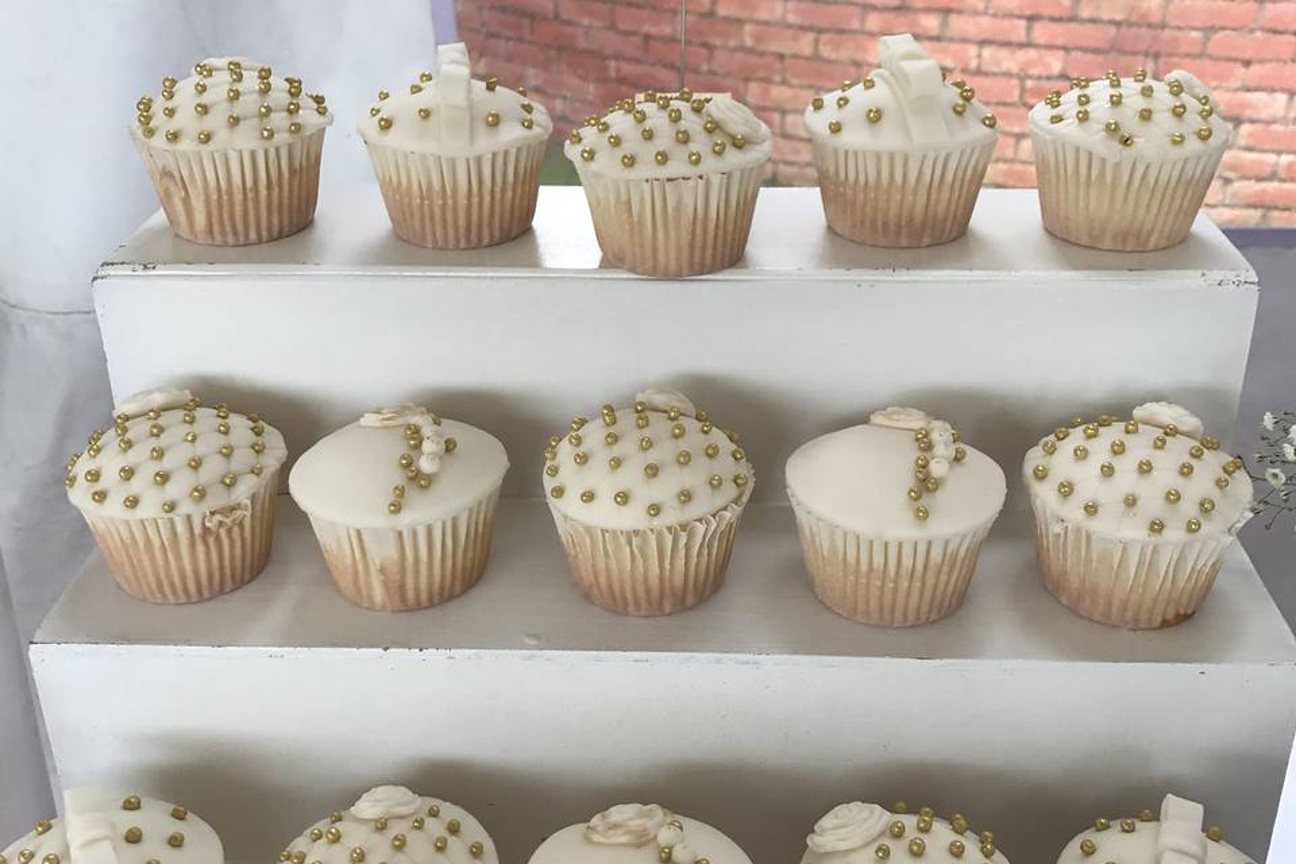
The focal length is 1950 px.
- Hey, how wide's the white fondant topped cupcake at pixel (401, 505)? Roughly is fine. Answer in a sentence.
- The white fondant topped cupcake at pixel (401, 505) measures 7 centimeters across.
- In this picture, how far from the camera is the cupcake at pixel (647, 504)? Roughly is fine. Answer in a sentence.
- Along the camera's viewing axis, the cupcake at pixel (647, 504) is 61 centimeters out.
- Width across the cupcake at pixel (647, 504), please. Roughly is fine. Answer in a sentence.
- Edge to edge, the cupcake at pixel (647, 504) spans 7 centimeters.
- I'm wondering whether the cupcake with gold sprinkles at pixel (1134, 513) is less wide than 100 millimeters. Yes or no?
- Yes.
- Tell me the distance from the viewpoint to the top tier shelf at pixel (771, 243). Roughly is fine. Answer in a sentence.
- The top tier shelf at pixel (771, 243) is at a depth of 69 centimeters.
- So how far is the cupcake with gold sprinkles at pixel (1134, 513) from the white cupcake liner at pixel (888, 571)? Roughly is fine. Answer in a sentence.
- A straight line from the cupcake with gold sprinkles at pixel (1134, 513) to the white cupcake liner at pixel (888, 571) would be 8 centimeters long.
